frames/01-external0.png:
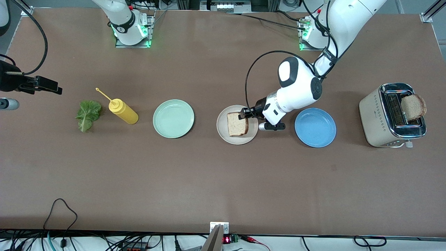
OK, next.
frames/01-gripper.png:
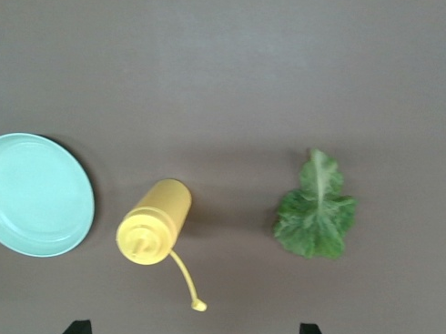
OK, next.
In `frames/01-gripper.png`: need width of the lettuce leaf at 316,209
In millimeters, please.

Side to side, the width of the lettuce leaf at 316,209 is about 108 mm.

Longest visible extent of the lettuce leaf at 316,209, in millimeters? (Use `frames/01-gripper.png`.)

The real-world length of the lettuce leaf at 316,209 comes to approximately 156 mm.

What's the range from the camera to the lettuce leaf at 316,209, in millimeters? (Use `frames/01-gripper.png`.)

The distance between the lens and the lettuce leaf at 316,209 is 517 mm.

